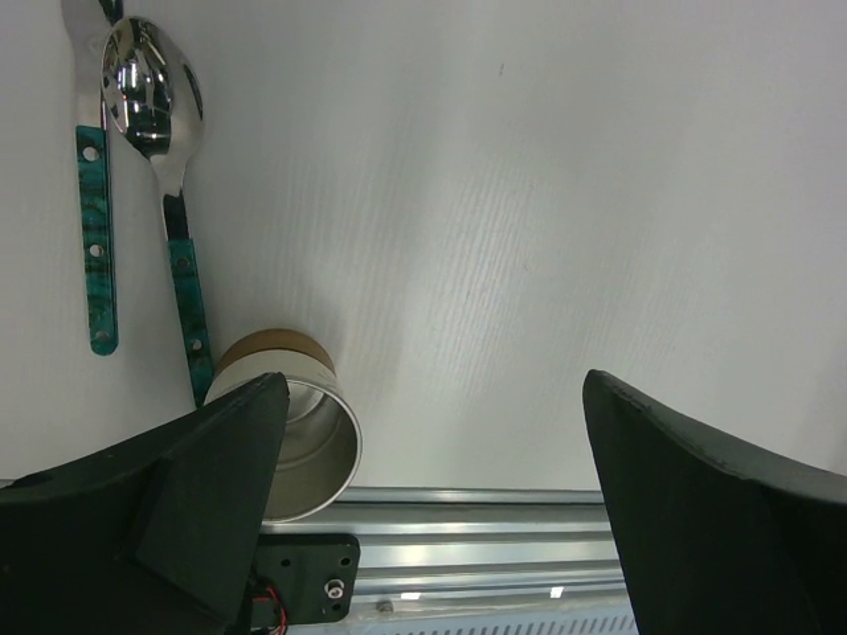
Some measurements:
Q: Looking down from my wrist, is the spoon located at 151,91 off to my left? Reply YES or NO.
A: YES
Q: How far does the TCP still need to travel forward to reach the level of the spoon located at 151,91 in inches?
A: 5.4
